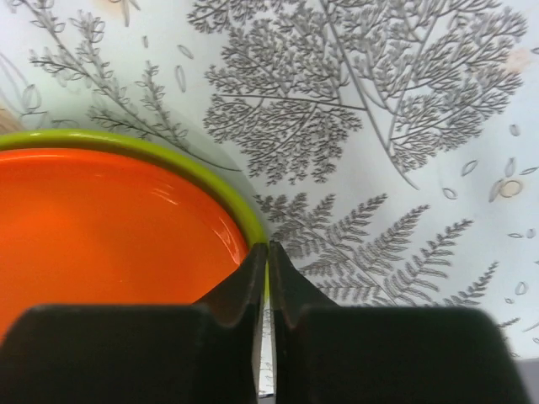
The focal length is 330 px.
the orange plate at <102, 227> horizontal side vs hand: left
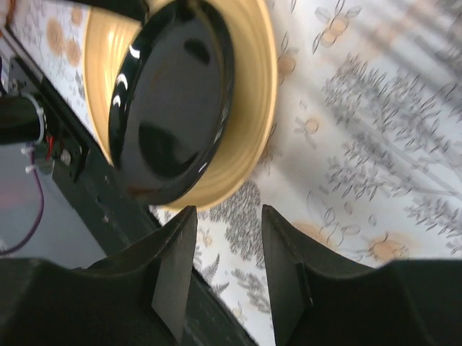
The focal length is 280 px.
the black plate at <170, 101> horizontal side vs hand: left
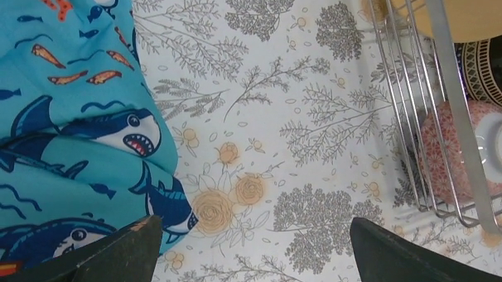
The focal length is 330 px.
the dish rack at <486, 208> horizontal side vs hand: right
